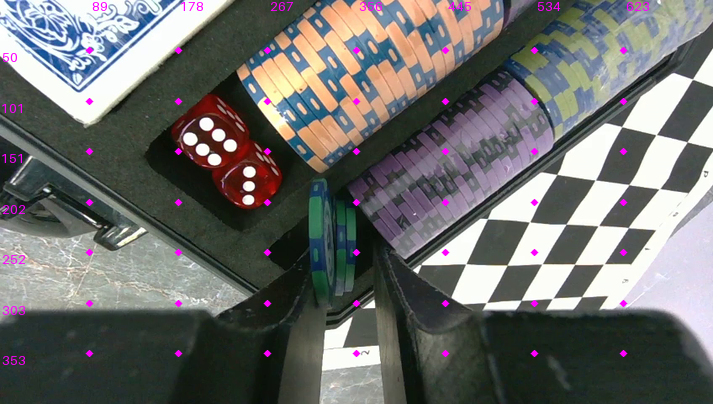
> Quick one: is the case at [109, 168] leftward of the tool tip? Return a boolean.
True
